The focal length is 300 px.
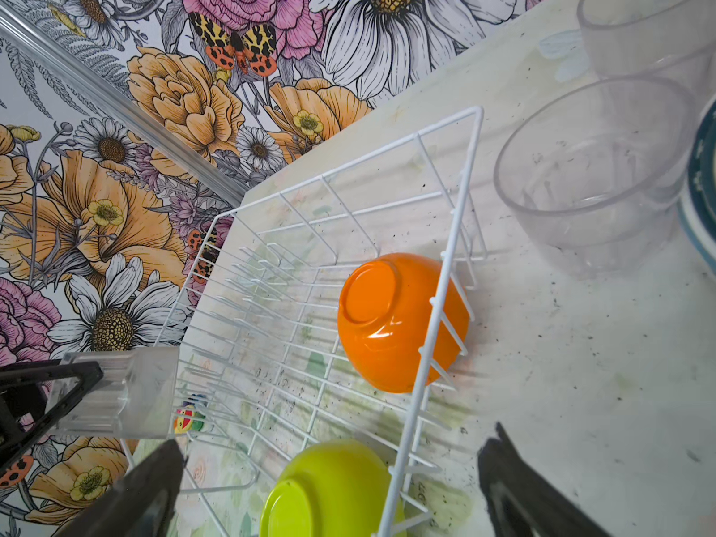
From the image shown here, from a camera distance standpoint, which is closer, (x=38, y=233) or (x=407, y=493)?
(x=407, y=493)

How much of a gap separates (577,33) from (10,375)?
581mm

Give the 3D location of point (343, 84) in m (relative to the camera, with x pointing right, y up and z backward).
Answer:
(-0.031, 0.307, -0.557)

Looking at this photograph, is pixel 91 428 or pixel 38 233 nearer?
pixel 91 428

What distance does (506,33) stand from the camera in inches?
16.44

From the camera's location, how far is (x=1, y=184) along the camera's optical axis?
519 mm

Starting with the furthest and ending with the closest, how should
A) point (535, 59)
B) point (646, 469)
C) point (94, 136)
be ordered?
point (94, 136), point (535, 59), point (646, 469)

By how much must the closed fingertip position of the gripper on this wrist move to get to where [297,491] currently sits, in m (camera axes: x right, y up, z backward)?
(-0.030, -0.082, -0.097)

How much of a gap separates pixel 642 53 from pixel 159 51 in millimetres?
718

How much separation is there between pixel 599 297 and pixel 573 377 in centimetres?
5.4

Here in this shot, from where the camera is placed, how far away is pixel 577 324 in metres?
0.22

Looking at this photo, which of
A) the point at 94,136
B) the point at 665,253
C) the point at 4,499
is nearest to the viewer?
the point at 665,253

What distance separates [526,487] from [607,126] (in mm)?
215

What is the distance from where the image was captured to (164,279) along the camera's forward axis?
71.2 cm

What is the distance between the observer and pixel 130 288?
0.66 m

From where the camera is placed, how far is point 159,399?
0.24 m

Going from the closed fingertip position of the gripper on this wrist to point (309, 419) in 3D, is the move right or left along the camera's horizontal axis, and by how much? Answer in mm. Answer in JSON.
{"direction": "left", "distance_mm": 44}

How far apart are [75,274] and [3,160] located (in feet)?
0.76

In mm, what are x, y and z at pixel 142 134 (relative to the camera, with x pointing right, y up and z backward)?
(-539, 310, -715)

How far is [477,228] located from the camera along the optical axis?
290 mm

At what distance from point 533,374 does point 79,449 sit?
2.687 ft

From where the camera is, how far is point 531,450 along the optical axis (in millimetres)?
198

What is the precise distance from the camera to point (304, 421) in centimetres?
32.5

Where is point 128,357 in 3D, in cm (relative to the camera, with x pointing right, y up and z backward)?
(-20.6, -7.5, -24.6)

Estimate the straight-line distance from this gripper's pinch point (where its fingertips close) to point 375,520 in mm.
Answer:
129

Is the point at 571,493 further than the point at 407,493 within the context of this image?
No

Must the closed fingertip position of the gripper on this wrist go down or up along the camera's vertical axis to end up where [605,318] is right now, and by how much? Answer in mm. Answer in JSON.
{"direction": "up", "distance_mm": 24}
